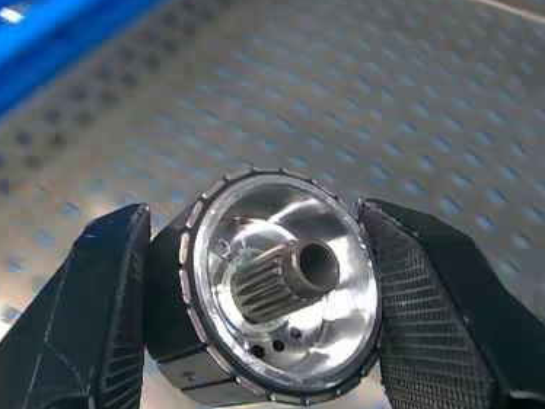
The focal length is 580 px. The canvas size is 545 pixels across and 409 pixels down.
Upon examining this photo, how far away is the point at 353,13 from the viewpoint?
1.086 feet

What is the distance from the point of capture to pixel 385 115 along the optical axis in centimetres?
28.8

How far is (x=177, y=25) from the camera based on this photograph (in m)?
0.303

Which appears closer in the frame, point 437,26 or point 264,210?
point 264,210

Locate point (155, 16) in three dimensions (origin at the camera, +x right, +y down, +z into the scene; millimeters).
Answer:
(-64, -103, 304)

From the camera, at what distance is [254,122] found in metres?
0.277

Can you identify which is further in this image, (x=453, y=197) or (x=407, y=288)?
(x=453, y=197)

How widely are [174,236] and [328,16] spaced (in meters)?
0.269

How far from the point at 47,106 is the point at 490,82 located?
222 millimetres

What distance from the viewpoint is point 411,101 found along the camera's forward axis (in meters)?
0.296

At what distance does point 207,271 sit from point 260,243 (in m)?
0.012

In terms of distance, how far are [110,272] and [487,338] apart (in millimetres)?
45

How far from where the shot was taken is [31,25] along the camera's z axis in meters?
0.227

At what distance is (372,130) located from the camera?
0.282 m

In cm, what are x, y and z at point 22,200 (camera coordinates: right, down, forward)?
(-10.5, -0.1, 23.1)

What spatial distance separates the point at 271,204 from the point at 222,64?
0.701 feet

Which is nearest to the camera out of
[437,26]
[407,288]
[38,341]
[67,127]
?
[38,341]

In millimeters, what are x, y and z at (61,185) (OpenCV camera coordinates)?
(-90, -8, 238)

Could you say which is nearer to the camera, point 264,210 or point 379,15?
point 264,210

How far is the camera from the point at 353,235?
94mm

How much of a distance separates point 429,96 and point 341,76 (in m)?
0.044

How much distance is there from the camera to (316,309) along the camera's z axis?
9.5 cm

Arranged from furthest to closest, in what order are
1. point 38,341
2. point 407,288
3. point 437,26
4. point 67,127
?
point 437,26
point 67,127
point 407,288
point 38,341
